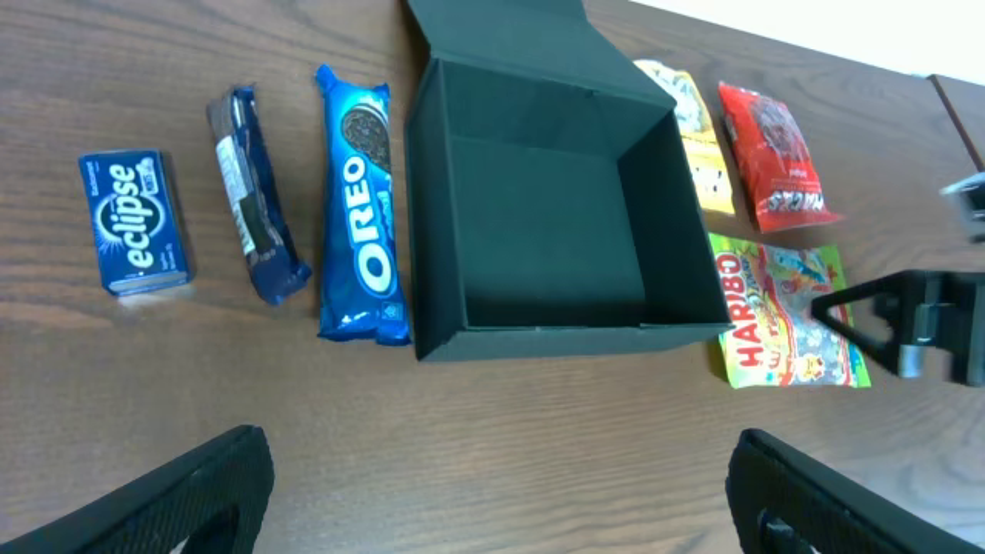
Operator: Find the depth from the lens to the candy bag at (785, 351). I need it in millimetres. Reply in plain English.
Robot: I'd say 432 millimeters.
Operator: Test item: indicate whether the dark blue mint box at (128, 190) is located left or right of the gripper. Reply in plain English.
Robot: Left.
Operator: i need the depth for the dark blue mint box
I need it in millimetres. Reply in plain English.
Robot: Its depth is about 271 millimeters.
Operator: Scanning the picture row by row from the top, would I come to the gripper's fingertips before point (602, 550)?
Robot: Yes.
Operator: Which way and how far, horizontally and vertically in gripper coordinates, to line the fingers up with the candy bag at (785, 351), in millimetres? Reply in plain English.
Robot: The alignment correction needed for the candy bag at (785, 351) in the gripper's own frame is 252 millimeters right and 176 millimeters down.
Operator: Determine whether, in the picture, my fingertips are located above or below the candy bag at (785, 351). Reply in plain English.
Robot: The fingertips appear below the candy bag at (785, 351) in the picture.
